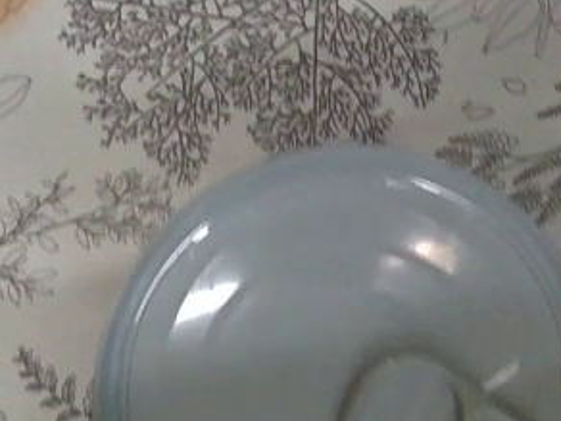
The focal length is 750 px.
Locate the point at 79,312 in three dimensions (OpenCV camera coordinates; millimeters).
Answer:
(-45, 23, 173)

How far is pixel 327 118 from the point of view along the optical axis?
0.17 m

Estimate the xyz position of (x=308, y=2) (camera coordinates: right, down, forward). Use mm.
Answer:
(6, -48, 170)

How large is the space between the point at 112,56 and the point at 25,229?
0.143 feet

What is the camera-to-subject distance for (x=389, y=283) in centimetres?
11.0

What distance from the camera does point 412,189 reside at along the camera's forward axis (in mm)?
108

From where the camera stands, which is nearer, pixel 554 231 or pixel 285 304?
pixel 285 304

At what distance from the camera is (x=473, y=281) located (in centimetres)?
10.9

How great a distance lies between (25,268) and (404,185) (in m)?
0.10

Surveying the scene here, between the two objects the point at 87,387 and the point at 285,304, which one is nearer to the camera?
the point at 285,304

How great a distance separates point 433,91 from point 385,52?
14mm

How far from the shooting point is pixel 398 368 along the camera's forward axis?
0.364 feet

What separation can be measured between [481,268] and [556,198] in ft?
0.24

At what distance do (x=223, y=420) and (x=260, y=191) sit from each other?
34mm

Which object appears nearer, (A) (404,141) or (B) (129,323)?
(B) (129,323)

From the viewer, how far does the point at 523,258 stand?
0.11 meters

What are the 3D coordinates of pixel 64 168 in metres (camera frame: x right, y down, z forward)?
(-0.049, -0.010, 0.171)

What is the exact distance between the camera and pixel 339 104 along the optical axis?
17.0cm

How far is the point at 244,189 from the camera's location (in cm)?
11.0

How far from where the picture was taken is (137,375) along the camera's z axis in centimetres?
10.9

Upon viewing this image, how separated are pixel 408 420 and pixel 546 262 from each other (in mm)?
31
